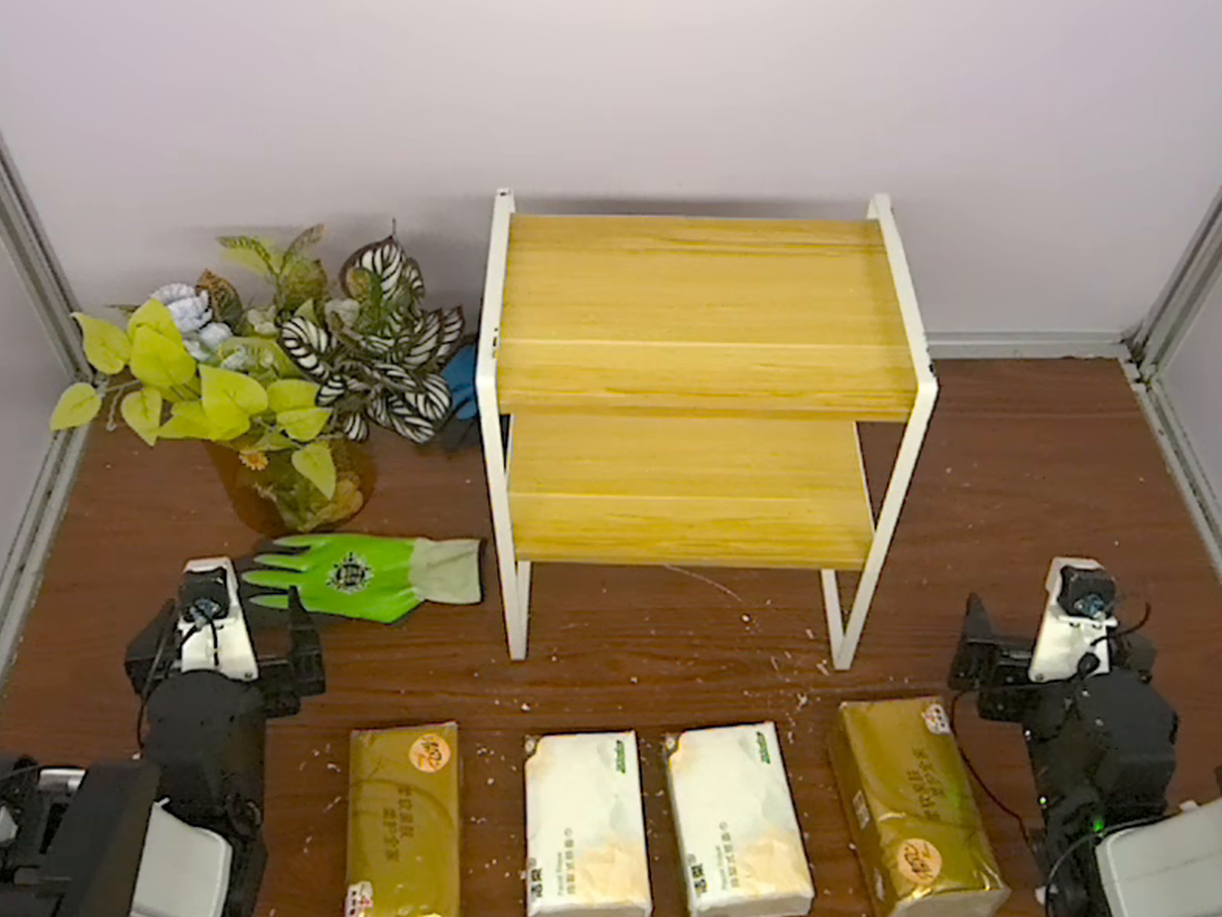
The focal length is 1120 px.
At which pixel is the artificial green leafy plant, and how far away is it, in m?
(283, 346), 0.845 m
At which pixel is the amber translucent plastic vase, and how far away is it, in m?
(276, 484), 1.029 m
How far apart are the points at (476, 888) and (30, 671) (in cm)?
45.7
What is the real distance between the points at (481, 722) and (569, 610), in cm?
13.1
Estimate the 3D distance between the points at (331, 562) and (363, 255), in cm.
28.6
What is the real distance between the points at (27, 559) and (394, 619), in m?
0.405
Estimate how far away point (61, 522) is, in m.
1.119
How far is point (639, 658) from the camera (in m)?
0.995
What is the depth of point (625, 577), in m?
1.044
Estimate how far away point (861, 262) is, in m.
0.857
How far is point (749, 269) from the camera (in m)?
0.848
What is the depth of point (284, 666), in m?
0.829
